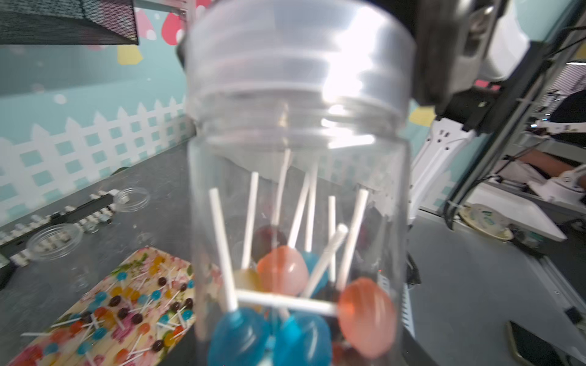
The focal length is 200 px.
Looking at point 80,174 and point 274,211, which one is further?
point 80,174

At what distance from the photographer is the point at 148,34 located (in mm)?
512

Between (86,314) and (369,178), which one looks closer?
(369,178)

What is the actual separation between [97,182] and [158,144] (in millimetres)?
168

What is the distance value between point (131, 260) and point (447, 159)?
57.7 cm

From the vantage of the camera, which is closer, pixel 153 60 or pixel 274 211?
pixel 274 211

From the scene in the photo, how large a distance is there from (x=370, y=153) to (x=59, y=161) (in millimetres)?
658

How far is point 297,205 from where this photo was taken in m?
0.06

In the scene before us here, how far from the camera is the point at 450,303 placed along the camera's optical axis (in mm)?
345

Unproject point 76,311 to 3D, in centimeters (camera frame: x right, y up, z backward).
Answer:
(-34.4, -19.7, -32.0)

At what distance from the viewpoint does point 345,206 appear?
0.208 feet

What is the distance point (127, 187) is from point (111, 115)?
0.576 feet

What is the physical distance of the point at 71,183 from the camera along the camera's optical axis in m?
0.47

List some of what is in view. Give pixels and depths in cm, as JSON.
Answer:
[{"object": "jar", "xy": [298, 196], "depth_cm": 6.1}]

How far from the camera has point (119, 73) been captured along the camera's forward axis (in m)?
0.49

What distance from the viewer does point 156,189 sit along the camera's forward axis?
0.54m

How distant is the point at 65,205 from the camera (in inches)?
18.50

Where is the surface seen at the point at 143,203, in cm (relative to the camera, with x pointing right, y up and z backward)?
(-36.5, -5.9, -49.0)
